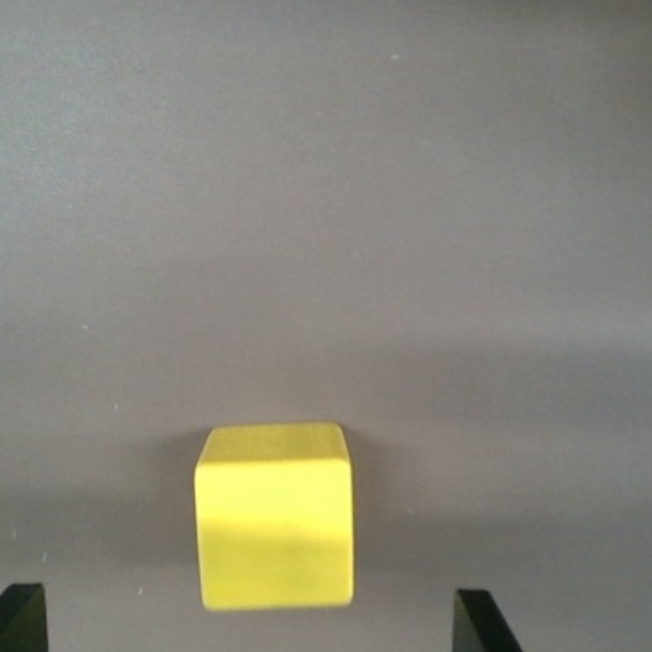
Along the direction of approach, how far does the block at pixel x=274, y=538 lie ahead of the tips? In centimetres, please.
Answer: 5.5 centimetres
